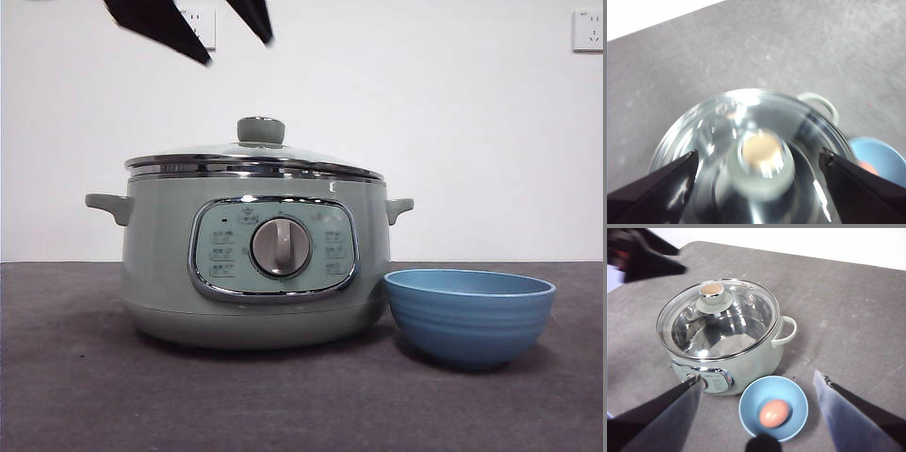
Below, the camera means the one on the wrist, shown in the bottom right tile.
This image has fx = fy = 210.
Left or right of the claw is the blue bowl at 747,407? left
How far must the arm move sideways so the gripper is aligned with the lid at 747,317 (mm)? left 29 mm
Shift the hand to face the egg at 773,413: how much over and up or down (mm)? right 25 mm, then down 186 mm
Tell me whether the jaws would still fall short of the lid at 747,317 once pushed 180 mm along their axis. yes
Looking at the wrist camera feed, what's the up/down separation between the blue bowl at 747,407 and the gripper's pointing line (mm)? down 189 mm
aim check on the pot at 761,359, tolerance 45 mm no
